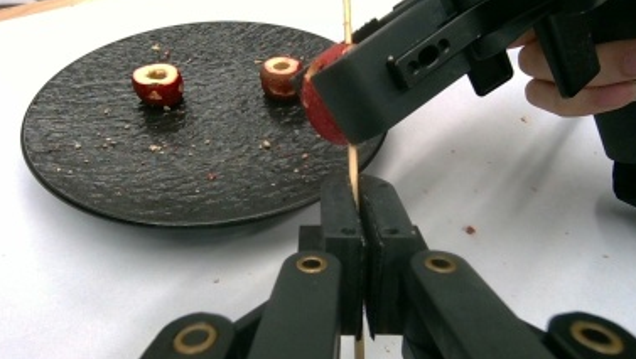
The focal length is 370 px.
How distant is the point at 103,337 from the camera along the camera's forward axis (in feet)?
0.466

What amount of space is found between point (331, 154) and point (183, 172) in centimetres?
8.0

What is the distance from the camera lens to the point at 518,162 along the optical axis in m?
0.231

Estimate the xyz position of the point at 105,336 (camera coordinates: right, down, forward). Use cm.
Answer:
(-8.4, 6.2, 14.2)

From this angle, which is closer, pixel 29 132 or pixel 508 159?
pixel 29 132

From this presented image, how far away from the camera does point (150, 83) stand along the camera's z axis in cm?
22.0

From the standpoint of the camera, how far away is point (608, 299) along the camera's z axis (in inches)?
6.52

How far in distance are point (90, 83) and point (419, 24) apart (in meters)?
0.217

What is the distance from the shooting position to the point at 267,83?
239 mm

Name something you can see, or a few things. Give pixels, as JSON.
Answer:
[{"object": "thin wooden skewer", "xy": [351, 162]}]

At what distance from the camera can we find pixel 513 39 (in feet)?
0.326

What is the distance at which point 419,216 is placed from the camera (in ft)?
0.643

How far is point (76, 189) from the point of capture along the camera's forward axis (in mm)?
164

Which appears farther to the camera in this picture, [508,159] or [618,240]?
[508,159]

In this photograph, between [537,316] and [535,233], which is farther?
[535,233]

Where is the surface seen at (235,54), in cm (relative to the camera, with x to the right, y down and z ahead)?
(-6.3, -9.5, 27.9)

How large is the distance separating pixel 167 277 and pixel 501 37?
0.155m

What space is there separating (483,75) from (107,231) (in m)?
0.187
